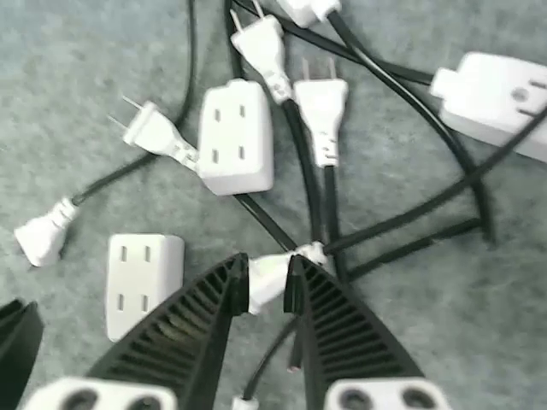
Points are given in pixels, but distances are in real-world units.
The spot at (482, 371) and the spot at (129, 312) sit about 15.4 centimetres from each other.
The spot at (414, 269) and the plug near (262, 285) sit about 6.7 centimetres from each other.
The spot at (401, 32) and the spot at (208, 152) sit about 10.6 centimetres from each other.
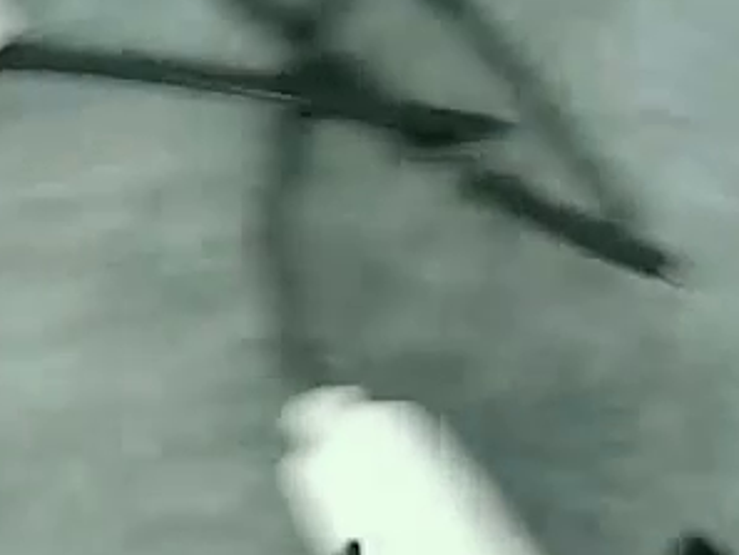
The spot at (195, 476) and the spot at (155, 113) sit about 5.1 centimetres from each other.
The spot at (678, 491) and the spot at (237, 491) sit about 6.4 centimetres from each other.
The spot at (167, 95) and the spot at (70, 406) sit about 4.6 centimetres from each other.
